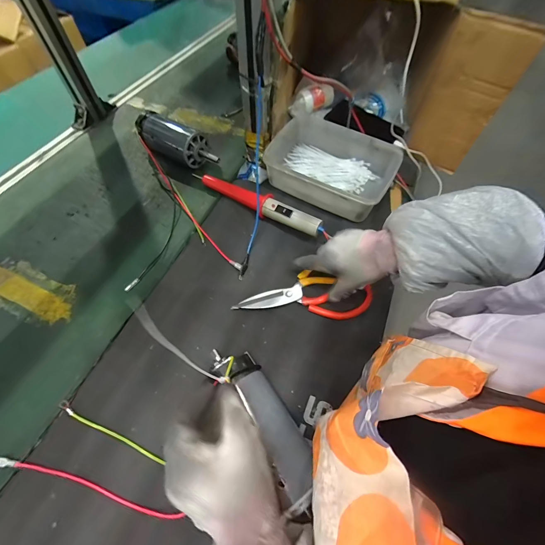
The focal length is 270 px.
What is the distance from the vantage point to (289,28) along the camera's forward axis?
468 mm

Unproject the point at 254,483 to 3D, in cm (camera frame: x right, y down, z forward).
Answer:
(-1.4, 15.8, 20.6)

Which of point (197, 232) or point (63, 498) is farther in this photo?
point (197, 232)

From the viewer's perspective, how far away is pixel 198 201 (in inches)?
20.64

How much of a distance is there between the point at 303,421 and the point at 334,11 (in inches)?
27.46

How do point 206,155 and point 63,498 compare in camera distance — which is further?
point 206,155

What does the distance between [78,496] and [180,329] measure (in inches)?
7.90

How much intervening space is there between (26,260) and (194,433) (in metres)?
0.444

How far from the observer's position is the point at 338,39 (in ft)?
1.923

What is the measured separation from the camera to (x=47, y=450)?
0.312 meters

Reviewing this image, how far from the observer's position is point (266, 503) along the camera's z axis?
0.203 meters

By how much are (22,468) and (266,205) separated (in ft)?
1.492

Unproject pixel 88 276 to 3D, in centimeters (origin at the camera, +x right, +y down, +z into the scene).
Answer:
(-29.4, 0.6, 43.7)

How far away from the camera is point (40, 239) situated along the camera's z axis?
18.84 inches

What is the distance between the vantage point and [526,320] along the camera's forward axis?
0.649 feet

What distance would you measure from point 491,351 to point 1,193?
791 mm

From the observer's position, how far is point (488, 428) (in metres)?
0.164

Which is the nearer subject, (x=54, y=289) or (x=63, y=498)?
(x=63, y=498)

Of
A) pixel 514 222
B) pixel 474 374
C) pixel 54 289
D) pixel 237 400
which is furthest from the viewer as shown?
pixel 54 289

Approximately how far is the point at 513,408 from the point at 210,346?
316mm

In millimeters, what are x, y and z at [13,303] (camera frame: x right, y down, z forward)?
(-395, 47, 416)

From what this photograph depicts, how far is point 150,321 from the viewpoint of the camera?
231 mm

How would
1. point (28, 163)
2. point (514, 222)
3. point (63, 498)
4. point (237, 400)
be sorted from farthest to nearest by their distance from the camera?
point (28, 163), point (63, 498), point (514, 222), point (237, 400)
